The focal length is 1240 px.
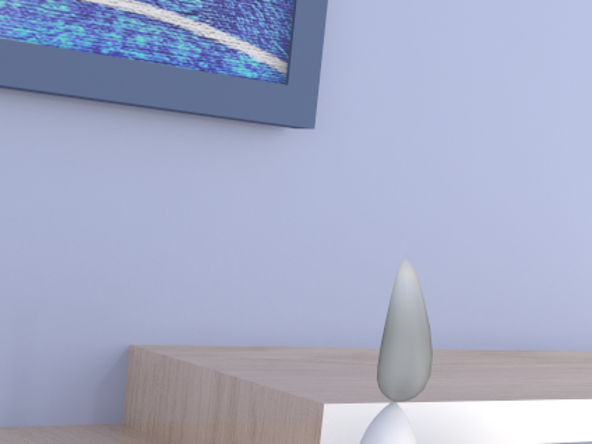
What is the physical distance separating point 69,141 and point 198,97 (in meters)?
0.20

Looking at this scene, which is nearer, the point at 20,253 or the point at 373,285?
the point at 20,253

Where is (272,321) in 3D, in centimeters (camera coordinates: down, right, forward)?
(16, -4, 201)

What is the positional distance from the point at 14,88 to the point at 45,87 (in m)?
0.04

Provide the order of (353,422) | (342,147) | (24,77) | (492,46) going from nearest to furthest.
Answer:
1. (353,422)
2. (24,77)
3. (342,147)
4. (492,46)

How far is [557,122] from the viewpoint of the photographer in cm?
240

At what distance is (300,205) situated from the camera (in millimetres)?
2033

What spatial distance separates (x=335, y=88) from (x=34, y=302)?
63 cm

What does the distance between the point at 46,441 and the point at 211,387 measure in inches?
9.4

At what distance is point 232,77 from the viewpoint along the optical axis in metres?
1.84

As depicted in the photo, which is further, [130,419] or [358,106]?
[358,106]

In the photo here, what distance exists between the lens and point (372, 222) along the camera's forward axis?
2.13 meters

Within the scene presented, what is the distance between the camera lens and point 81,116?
1773 millimetres

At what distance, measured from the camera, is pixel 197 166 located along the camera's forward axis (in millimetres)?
1902

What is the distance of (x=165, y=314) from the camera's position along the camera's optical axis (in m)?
1.89

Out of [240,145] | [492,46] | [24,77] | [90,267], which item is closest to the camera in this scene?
[24,77]

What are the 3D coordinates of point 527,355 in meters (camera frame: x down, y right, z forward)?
(0.25, 0.42, 2.31)

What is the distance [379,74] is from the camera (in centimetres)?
211

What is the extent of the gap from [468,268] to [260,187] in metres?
0.50

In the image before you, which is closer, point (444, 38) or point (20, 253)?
point (20, 253)

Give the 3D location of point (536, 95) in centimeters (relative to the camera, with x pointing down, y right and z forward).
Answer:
(-23, 44, 236)

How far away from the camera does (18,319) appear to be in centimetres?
173

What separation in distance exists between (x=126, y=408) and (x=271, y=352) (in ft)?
0.82
